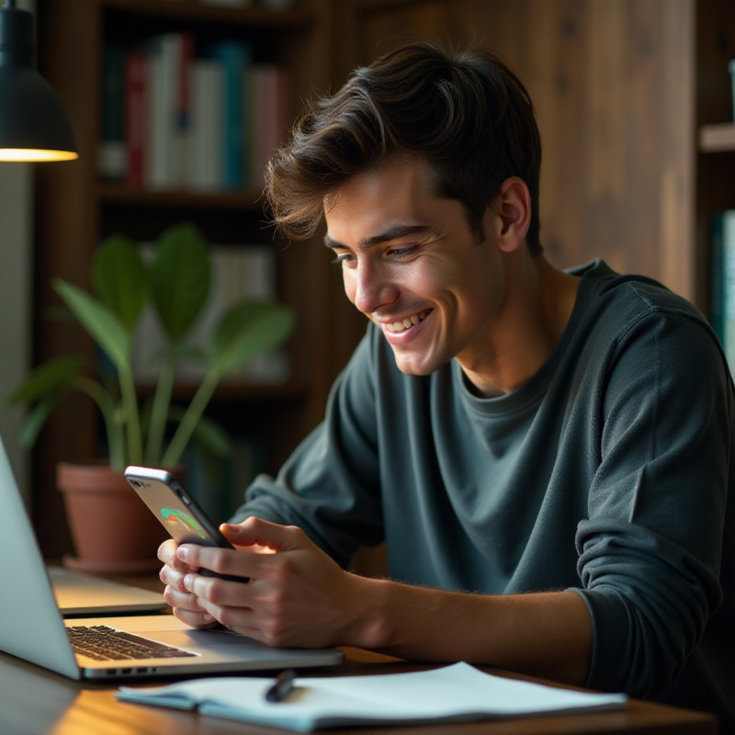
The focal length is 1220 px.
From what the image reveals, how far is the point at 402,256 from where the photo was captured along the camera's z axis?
145 centimetres

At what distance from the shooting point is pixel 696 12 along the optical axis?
7.10ft

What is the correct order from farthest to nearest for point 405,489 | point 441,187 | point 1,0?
point 1,0, point 405,489, point 441,187

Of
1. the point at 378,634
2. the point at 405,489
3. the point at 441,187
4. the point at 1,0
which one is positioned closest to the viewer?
the point at 378,634

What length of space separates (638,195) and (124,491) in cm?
112

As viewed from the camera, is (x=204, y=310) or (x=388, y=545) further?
(x=204, y=310)

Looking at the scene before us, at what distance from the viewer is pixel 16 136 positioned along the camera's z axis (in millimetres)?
1570

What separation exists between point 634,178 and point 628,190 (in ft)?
0.09

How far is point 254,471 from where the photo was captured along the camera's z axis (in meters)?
2.94

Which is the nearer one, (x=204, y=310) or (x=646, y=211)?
(x=646, y=211)

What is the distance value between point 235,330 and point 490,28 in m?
0.85

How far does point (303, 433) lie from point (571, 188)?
0.91 m

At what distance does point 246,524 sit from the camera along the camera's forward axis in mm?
1137

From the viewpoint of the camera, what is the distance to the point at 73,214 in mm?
2627

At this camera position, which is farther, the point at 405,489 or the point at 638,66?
the point at 638,66

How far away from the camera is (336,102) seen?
1.47 meters

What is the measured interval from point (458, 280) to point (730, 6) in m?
1.07

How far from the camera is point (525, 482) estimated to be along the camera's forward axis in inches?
59.5

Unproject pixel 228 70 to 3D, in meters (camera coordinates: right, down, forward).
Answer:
(-0.32, -0.69, 2.83)

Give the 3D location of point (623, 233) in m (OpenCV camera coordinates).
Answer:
(0.50, -0.26, 2.36)

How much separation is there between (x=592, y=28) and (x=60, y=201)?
119 centimetres

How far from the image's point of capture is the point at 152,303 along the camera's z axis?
2.40 metres

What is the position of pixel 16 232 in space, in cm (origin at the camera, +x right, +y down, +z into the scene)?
(-74, -28, 257)
